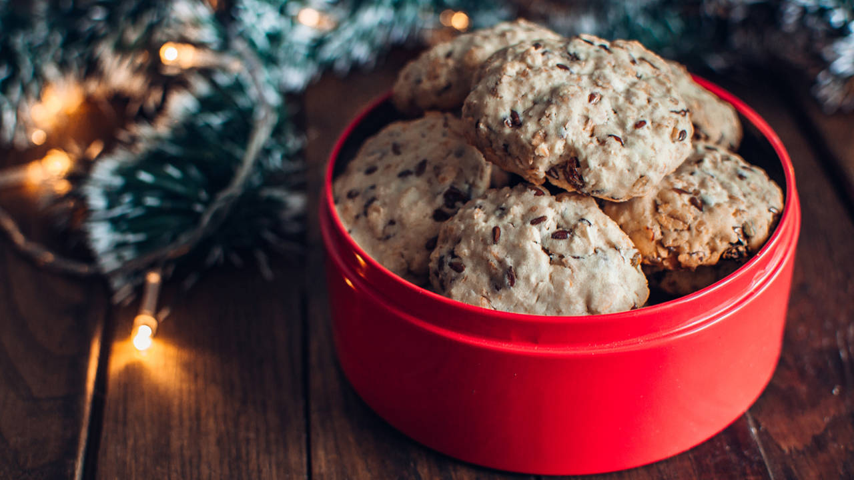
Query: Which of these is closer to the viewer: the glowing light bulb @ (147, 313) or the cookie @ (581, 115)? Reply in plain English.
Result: Looks like the cookie.
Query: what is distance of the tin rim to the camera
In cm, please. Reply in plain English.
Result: Estimated at 43.8cm.
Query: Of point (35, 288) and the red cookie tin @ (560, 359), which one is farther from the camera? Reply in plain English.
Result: Point (35, 288) is the farther one.
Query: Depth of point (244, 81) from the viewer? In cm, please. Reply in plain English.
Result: Looks like 63.4cm.
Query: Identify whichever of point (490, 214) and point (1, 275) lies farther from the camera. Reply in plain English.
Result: That would be point (1, 275).
